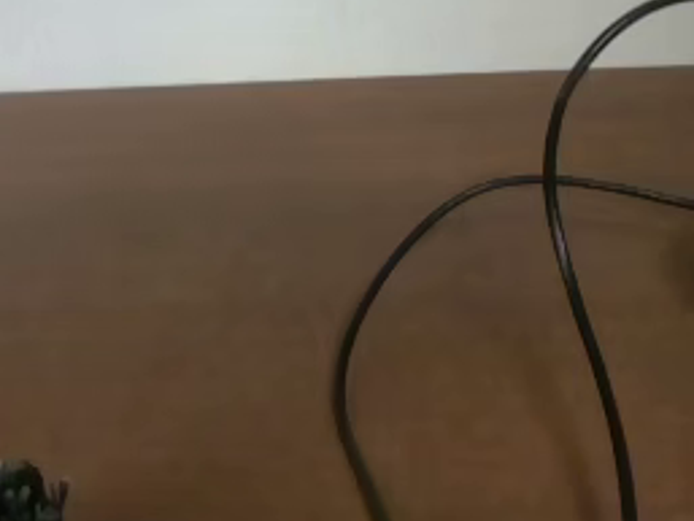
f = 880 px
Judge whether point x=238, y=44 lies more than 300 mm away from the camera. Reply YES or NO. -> YES.
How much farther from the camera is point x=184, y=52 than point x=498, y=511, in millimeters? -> About 329 mm further away.
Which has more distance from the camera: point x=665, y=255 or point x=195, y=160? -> Point x=195, y=160 is the farther one.
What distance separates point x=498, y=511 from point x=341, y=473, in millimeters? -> Close to 59 mm.
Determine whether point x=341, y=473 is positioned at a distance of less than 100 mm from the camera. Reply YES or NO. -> NO.
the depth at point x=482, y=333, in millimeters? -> Maybe 380 mm.
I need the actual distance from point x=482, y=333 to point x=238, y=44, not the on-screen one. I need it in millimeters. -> About 331 mm, straight-line.
